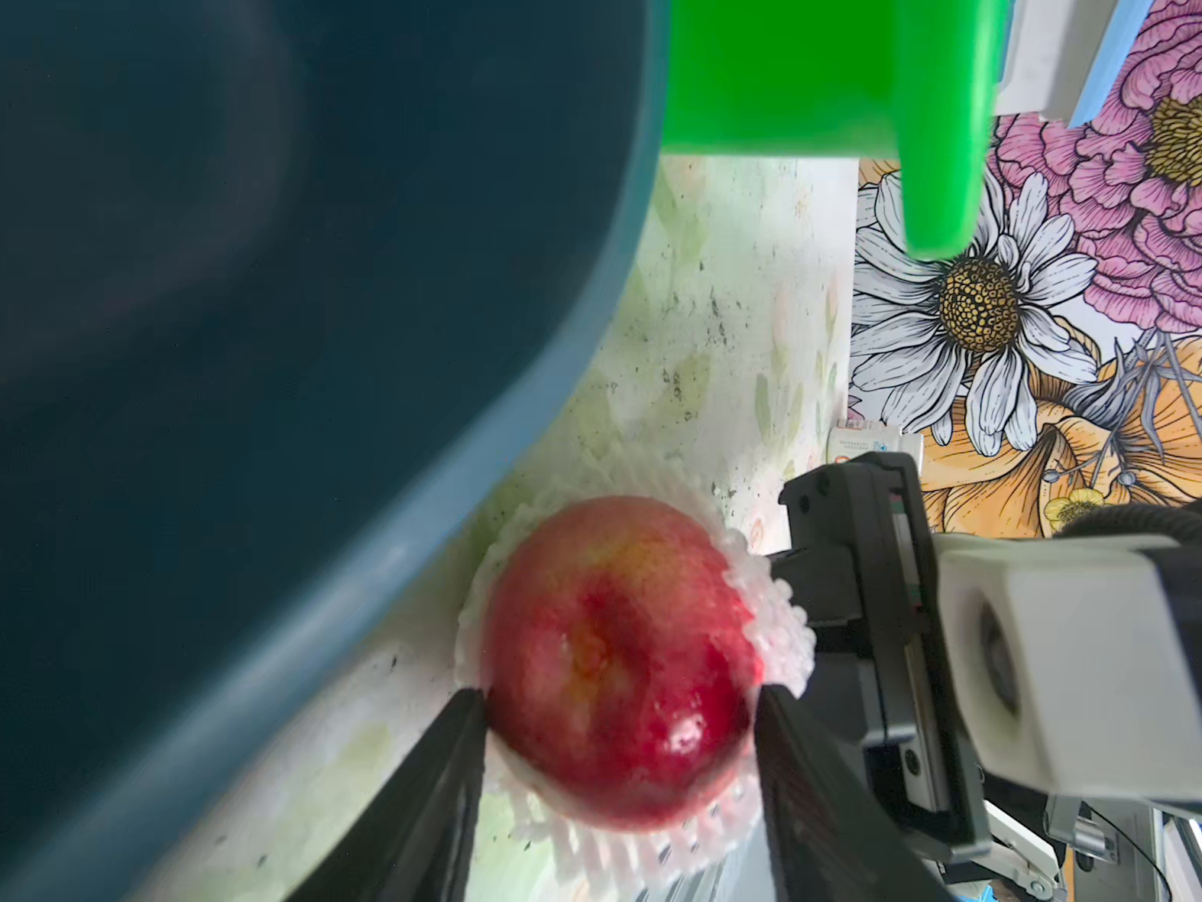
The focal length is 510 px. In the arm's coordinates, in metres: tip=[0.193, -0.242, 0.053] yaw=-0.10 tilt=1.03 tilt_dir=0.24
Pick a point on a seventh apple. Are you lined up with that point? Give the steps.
Seventh apple: pixel (617, 645)
Where the gripper would land if it went straight down: (627, 719)
Gap right in the picture ≈ 0.001 m
Gap up in the picture ≈ 0.012 m
Picture right, in the arm's axes = (cos(yaw), sin(yaw)) = (cos(-0.10), sin(-0.10)) = (0.995, -0.100)
Picture up, in the arm's axes = (-sin(yaw), cos(yaw)) = (0.100, 0.995)
Move = gap right × picture right + gap up × picture up = 0.001 × (0.995, -0.100) + 0.012 × (0.100, 0.995) = (0.002, 0.012) m
Goal = tip + move = (0.193, -0.242) + (0.002, 0.012) = (0.195, -0.230) m
Distance to move = √(0.002² + 0.012²) = 0.012 m
Lined up (within 0.02 m)? 0.012 < 0.02, so yes
